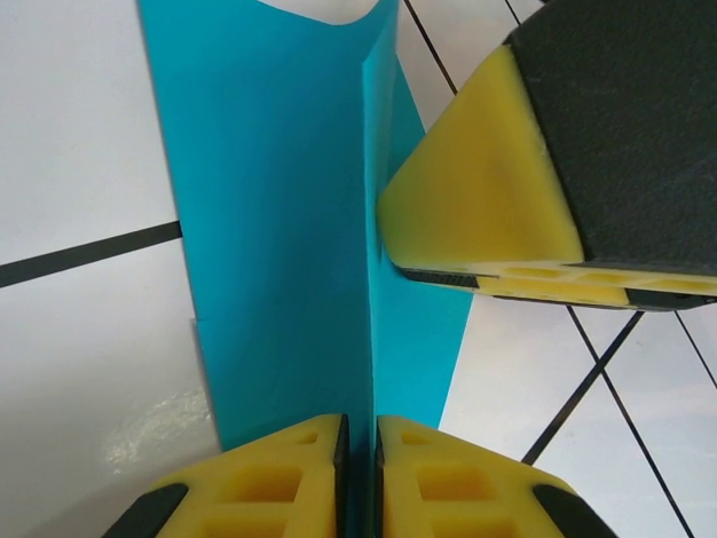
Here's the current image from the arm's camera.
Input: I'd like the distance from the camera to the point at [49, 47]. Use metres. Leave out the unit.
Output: 0.096
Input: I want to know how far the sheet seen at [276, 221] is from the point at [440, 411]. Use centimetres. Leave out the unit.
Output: 6.7
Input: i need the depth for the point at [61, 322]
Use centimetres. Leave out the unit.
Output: 8.1
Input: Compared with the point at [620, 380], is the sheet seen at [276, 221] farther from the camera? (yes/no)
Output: No
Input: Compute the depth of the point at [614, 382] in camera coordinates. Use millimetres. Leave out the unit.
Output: 184
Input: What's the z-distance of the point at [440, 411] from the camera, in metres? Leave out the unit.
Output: 0.124
